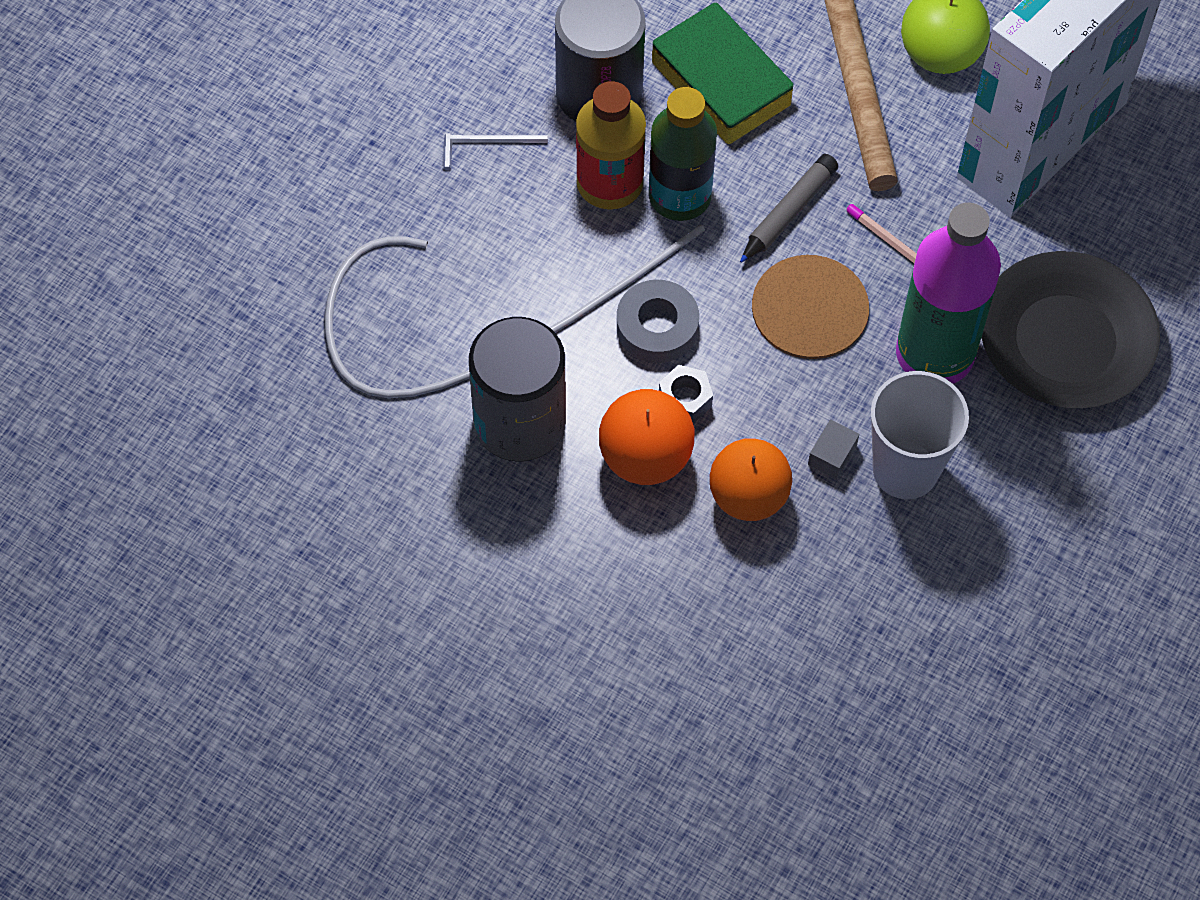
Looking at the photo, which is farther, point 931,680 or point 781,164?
point 781,164

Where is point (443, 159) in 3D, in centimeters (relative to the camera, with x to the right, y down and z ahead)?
(-13.2, -24.4, 216.4)

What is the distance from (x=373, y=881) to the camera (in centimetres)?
188.7

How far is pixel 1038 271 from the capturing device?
210.6cm

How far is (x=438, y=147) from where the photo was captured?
217.3cm

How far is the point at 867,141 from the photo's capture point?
2151 millimetres

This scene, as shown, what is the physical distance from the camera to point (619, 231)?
2.14 metres

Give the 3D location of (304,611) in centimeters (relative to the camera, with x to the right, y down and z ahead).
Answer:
(-22.8, 12.4, 198.3)

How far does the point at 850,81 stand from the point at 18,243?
709mm

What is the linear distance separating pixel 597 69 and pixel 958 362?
37.9 centimetres

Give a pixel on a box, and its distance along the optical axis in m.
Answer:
(1049, 91), 1.986 m

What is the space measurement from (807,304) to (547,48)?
1.095 ft

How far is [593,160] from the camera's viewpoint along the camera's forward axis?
208.7 centimetres

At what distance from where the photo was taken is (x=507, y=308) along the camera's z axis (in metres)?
2.10

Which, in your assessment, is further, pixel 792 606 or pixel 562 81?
pixel 562 81

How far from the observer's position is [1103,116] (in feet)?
7.10

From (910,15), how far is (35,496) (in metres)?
0.83
